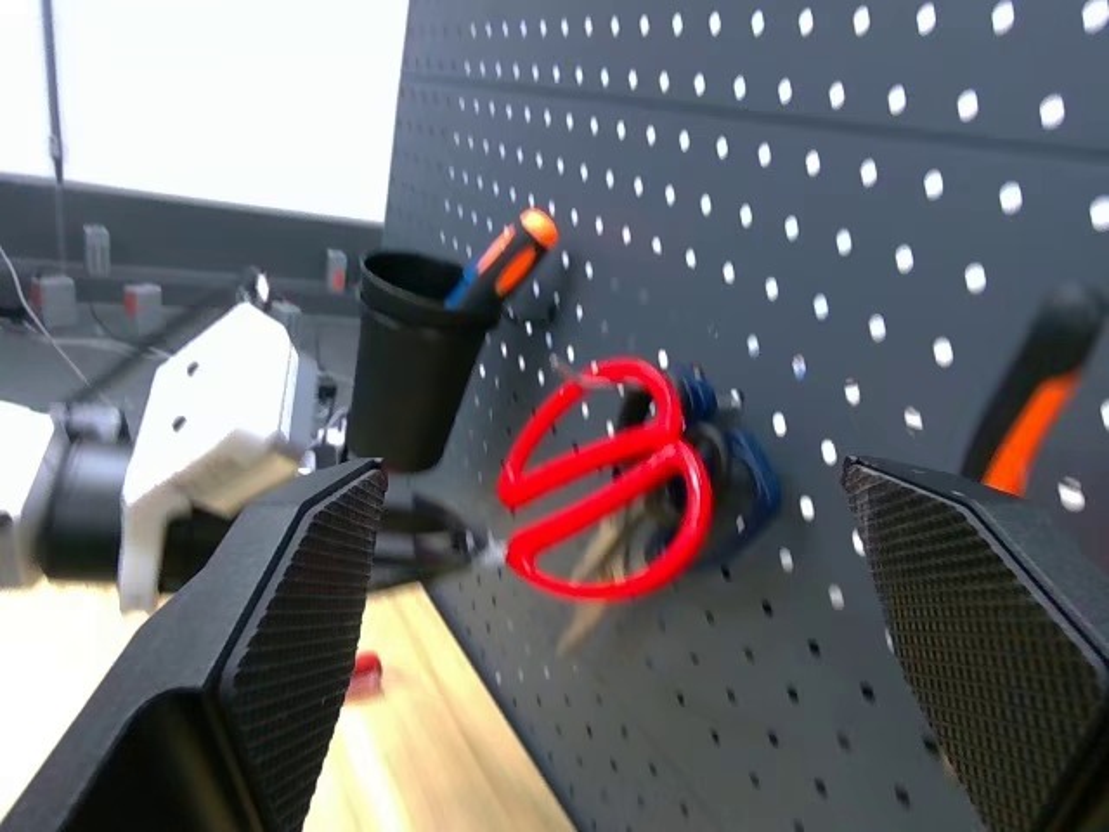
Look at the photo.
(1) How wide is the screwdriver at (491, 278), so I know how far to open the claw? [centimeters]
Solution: Roughly 2.4 centimeters.
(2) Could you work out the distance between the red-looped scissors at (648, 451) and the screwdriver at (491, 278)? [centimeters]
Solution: Just about 14.6 centimeters.
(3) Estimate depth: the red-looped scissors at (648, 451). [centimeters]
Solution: I'd estimate 24.9 centimeters.
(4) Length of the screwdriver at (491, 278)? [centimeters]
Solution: Around 6.4 centimeters long.
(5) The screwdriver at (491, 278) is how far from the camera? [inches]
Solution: Estimated at 13.8 inches.
